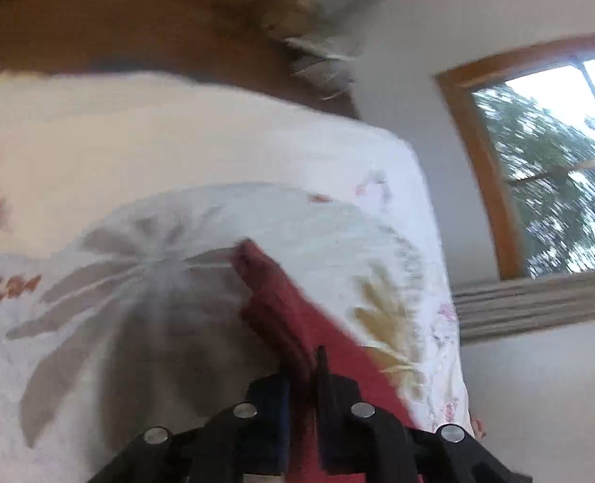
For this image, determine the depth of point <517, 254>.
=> 1.37 metres
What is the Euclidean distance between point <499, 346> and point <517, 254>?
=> 0.62 metres
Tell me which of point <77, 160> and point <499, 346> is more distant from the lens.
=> point <499, 346>
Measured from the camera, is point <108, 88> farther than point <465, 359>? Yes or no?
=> no
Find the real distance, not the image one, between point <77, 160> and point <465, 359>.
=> 2.18 metres
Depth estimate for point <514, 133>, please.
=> 1.35 metres
